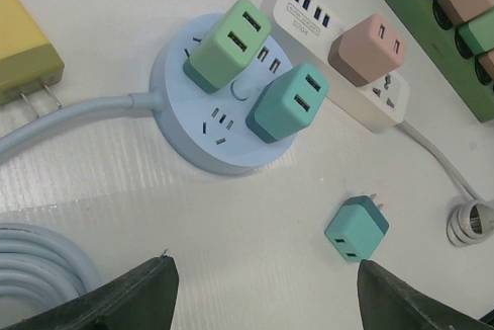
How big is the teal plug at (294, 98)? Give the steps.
Real size ~ 5.7 cm
Endpoints: (259, 135), (321, 72)
Size in the image = sqrt((321 - 259)**2 + (135 - 72)**2) = 88 px
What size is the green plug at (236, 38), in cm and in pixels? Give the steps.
Real size ~ 5.7 cm
Endpoints: (196, 82), (261, 13)
Size in the image = sqrt((261 - 196)**2 + (82 - 13)**2) = 95 px
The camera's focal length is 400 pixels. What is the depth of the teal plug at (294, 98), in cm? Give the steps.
Depth = focal length * real size / size in the image = 400 * 5.7 / 88 = 25.9 cm
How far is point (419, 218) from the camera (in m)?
0.418
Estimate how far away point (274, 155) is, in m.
0.282
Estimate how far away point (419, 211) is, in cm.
41.9
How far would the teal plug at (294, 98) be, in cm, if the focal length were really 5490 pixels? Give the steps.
Depth = focal length * real size / size in the image = 5490 * 5.7 / 88 = 355.6 cm
